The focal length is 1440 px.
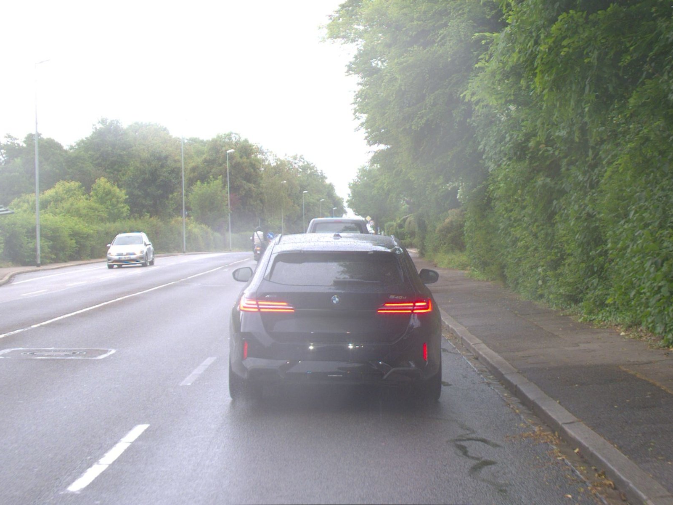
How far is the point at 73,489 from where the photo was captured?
27.8 ft

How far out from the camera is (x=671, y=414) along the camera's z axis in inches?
446

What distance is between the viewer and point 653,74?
15536mm

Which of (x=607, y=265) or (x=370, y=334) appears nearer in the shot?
(x=370, y=334)

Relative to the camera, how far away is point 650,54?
44.2 feet

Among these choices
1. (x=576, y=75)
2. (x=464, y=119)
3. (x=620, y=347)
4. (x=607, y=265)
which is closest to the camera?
(x=576, y=75)

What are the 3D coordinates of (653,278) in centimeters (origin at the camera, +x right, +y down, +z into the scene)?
(365, 30, 1657)

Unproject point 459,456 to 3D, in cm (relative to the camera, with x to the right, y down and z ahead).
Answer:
(99, 162, 1153)

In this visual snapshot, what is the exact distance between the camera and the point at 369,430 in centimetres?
1156

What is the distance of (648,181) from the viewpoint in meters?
17.6

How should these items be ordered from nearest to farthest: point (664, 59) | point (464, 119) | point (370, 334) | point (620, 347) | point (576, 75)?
1. point (370, 334)
2. point (664, 59)
3. point (576, 75)
4. point (620, 347)
5. point (464, 119)

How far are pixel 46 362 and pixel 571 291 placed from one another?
32.4ft

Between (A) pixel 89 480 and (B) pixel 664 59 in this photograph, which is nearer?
(A) pixel 89 480

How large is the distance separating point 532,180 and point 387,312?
450 inches

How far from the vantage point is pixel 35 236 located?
243 ft

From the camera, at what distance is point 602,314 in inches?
846

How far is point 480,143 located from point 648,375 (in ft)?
54.0

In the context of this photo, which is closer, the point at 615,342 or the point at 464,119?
the point at 615,342

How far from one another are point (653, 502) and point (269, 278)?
4.70 meters

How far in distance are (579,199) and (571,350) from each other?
210 inches

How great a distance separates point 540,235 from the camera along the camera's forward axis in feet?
84.0

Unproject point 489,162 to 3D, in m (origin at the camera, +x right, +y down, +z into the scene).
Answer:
(3.32, -1.94, 31.27)

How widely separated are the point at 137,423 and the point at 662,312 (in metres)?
7.33
